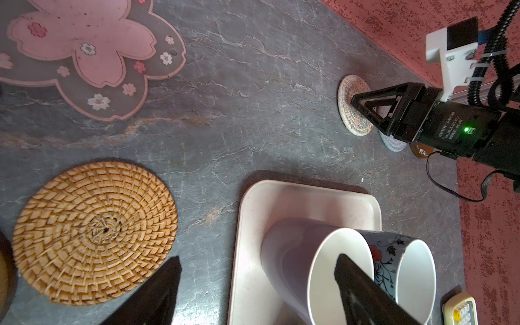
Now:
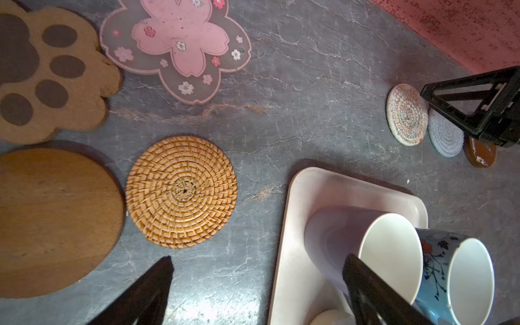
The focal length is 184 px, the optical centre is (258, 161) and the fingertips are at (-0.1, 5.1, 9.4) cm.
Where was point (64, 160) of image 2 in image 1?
out of view
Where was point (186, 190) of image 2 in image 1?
[107, 229]
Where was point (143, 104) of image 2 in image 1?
[35, 127]
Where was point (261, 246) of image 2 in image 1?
[212, 276]
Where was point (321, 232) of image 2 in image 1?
[277, 251]
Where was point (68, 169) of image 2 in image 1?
out of view
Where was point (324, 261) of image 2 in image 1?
[280, 283]
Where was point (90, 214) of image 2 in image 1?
out of view
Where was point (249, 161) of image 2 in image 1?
[191, 182]
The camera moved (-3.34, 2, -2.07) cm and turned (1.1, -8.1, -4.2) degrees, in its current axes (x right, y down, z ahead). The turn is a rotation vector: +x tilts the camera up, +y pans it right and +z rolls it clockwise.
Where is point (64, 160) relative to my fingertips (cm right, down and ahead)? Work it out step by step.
Same point in image 1: out of view, so can't triangulate
Depth ≈ 15.5 cm
Right of the camera = (x − centre x) × depth / focal length = (64 − 258) × 15.5 / 184 = -16.3 cm
Down from the camera = (y − centre y) × depth / focal length = (160 − 161) × 15.5 / 184 = -0.1 cm
From the fingertips = (right, down, depth) − fingertips = (-16.3, -0.1, 15.5) − (-0.1, 5.1, 9.4) = (-16.2, -5.2, 6.1) cm
If I closed now, would that point be between the fingertips? no
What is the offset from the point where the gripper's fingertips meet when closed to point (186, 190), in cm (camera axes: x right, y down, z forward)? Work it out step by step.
Same point in image 1: (107, 229)
Lens distortion: small
Without the rotation = (107, 229) rotated by (-1.1, 8.1, 4.2) degrees = (141, 217)
Parallax in x = 141 − 186 = -45 px
Pixels from centre = 141 − 258 = -117 px
Depth = (focal length × move right − pixels from centre × move ahead) / parallax = (184 × (-3.34) − (-117) × (-2.07)) / (-45) = (-614.56 − 242.19) / (-45) = -856.75 / (-45) = 19.0 cm
Right of the camera ≈ -7.4 cm
Down from the camera ≈ 2.8 cm
From the fingertips = (right, down, depth) − fingertips = (-7.4, 2.8, 19.0) − (-0.1, 5.1, 9.4) = (-7.3, -2.3, 9.6) cm
If I closed now, would that point be between the fingertips? no
